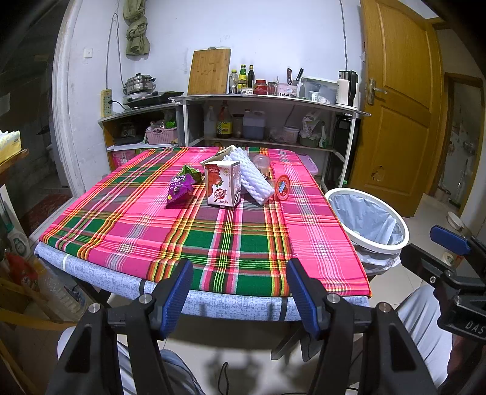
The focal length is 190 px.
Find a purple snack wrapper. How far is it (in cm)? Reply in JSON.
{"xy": [179, 190], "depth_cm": 30.4}
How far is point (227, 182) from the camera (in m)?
0.296
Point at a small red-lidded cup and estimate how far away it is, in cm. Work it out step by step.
Pixel: (282, 188)
Endpoints: (281, 200), (283, 174)
Size in pixels = sqrt((283 - 281)^2 + (200 - 174)^2) = 26 px
Real size ≈ 4.8 cm
Distance from the camera = focal length * real size / size in pixels = 190 * 4.8 / 26 = 35.1 cm
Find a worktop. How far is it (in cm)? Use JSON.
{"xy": [128, 219], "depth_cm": 28.4}
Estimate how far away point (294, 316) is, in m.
0.178
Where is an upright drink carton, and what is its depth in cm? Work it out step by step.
Pixel: (222, 184)
Endpoints: (220, 160), (222, 207)
Size in pixels = sqrt((222 - 220)^2 + (207 - 160)^2) = 47 px
Real size ≈ 7.9 cm
Distance from the camera = focal length * real size / size in pixels = 190 * 7.9 / 47 = 31.9 cm
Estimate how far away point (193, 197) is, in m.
0.348
